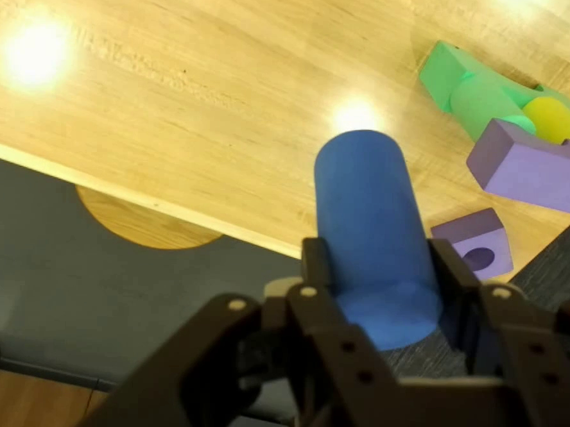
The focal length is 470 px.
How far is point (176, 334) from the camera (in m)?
0.105
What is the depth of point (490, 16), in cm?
42.3
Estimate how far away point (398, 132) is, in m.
0.495
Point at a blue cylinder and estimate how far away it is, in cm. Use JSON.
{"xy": [370, 206], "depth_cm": 16.3}
